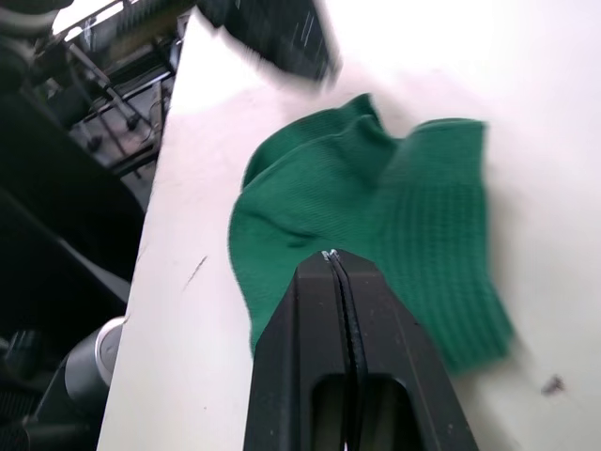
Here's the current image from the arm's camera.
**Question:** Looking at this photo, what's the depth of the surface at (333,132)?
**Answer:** About 15 centimeters

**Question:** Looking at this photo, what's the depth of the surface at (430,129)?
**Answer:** About 14 centimeters

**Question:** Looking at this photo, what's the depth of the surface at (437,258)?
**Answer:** About 12 centimeters

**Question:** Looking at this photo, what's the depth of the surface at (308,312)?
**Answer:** About 7 centimeters

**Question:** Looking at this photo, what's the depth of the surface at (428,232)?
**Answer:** About 12 centimeters

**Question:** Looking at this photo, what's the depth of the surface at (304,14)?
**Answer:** About 11 centimeters

